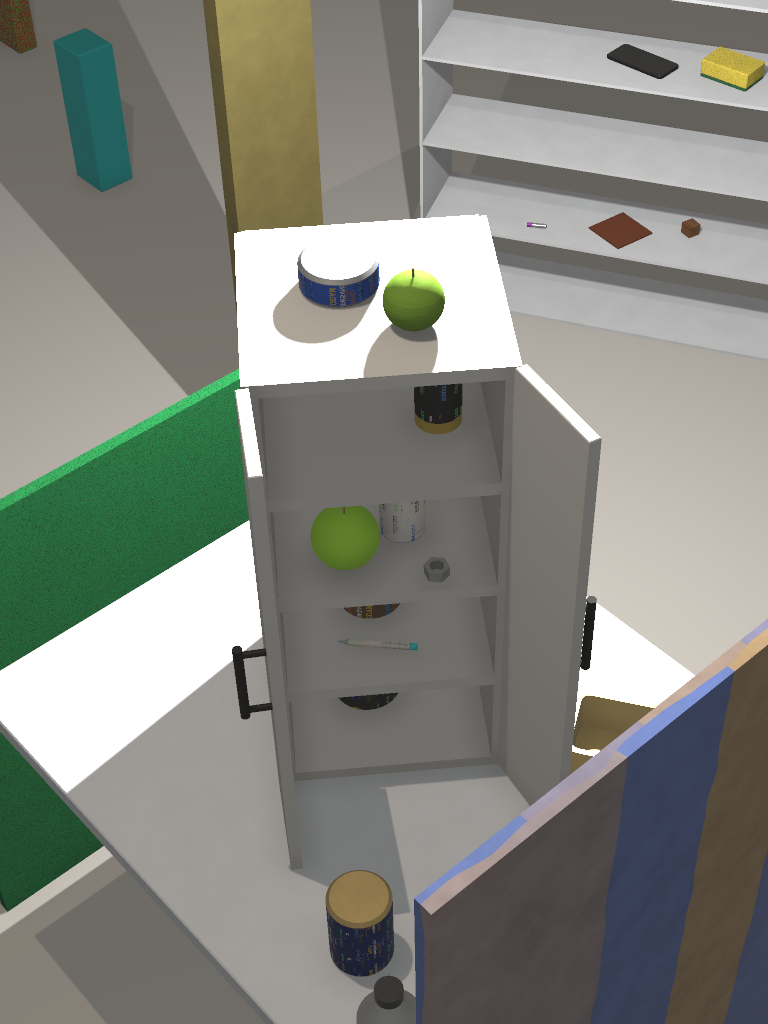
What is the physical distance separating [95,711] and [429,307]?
812 mm

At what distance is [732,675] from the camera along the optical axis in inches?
55.95

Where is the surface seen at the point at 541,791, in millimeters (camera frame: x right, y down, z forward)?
(189, 335, 1932)

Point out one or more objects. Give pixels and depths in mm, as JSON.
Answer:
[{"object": "nut", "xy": [436, 565], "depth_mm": 1822}]

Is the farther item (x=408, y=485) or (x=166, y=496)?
(x=166, y=496)

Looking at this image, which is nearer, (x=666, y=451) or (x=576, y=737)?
(x=576, y=737)

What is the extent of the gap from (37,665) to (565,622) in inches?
32.08

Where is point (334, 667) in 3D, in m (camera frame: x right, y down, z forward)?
(-0.059, 0.186, 1.928)

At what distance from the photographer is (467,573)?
1.819 m

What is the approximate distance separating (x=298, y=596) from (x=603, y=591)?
4.822 ft

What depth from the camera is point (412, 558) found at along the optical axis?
183.8cm

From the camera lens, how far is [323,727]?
2061 millimetres

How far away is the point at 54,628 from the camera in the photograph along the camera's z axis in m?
2.387

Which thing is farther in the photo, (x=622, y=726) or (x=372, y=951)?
(x=622, y=726)

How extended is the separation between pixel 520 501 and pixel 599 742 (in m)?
0.492

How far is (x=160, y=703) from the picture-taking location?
211.7cm

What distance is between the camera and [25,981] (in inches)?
101.85

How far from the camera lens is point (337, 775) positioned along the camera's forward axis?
2022mm
